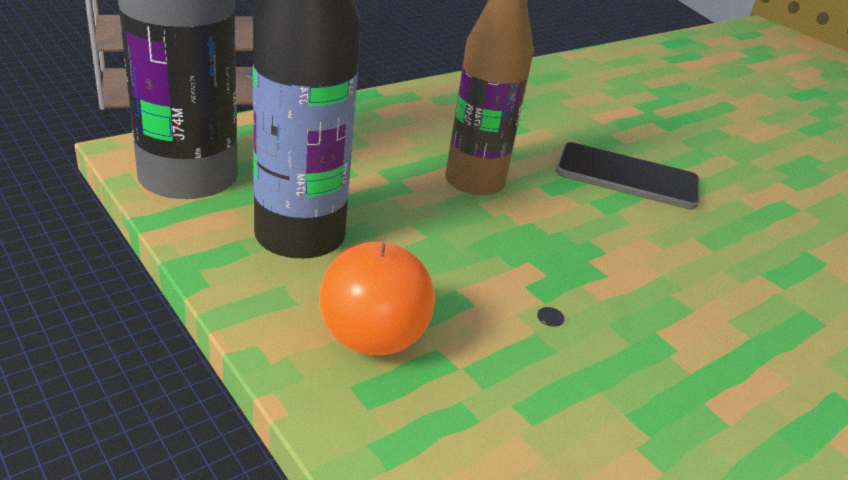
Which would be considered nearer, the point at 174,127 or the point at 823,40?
the point at 174,127

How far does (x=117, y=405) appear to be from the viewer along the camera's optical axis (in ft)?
4.545

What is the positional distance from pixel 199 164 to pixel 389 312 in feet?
0.839

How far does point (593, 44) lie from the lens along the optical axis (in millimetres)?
3245

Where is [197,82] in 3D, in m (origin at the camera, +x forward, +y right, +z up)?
(0.609, -0.180, 0.125)

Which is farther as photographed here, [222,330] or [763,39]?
[763,39]

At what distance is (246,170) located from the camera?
716 millimetres

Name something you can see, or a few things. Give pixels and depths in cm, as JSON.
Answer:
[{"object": "phone", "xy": [629, 175], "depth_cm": 78.3}]

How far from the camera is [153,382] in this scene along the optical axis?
4.723ft

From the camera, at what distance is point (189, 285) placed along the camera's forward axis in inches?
22.62

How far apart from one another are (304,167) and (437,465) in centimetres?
23.7

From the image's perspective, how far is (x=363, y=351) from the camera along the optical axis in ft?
1.688

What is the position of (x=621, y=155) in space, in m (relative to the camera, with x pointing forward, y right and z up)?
(0.817, 0.211, 0.090)

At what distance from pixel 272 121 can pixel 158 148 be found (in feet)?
0.464

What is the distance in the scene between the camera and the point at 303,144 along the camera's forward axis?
1.829 ft

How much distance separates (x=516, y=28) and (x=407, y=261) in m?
0.251

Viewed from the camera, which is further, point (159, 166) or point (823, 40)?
point (823, 40)

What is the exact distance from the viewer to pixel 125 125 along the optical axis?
220.8 cm
